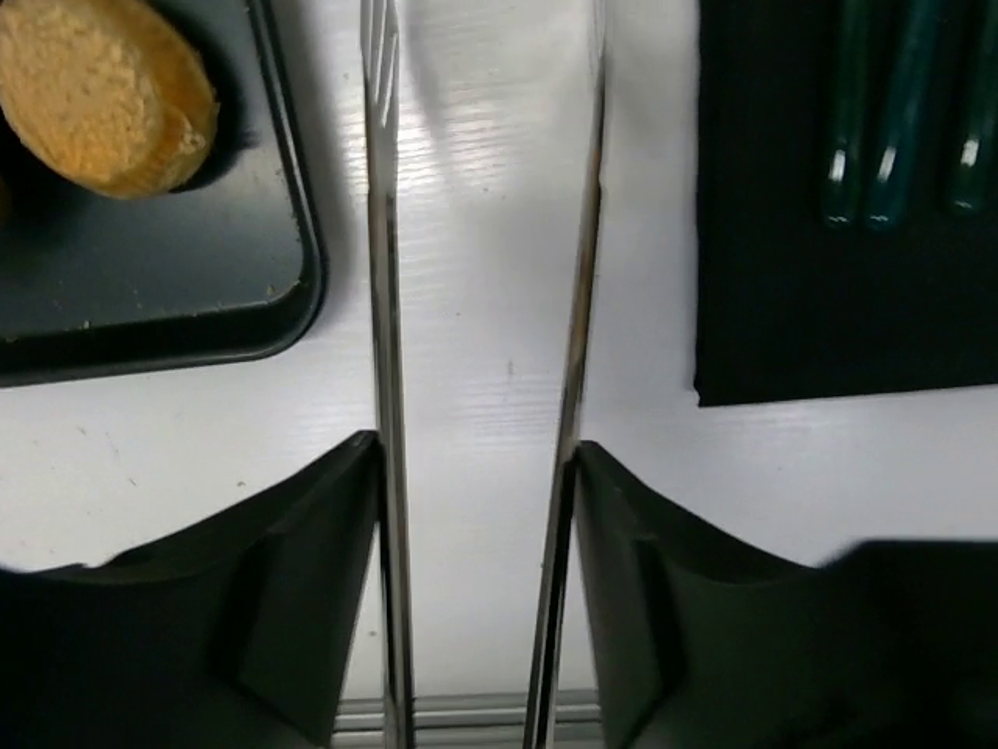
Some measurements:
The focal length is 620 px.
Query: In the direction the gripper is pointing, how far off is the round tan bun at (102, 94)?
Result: 10.6cm
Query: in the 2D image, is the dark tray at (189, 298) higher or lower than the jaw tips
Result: higher
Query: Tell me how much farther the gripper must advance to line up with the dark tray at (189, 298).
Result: 10.3cm
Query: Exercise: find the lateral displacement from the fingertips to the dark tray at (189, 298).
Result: left: 12.3cm
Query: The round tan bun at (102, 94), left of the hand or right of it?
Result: left
